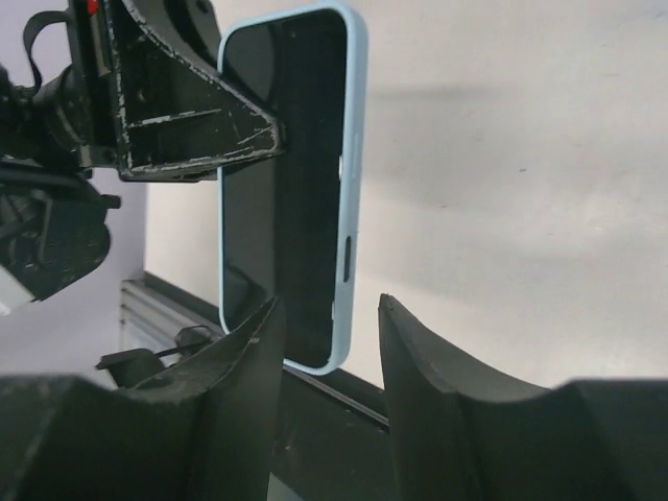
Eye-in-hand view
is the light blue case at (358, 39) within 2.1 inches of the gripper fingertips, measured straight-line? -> No.
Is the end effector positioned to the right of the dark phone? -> Yes.
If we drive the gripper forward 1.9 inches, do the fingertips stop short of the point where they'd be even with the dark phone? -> Yes.
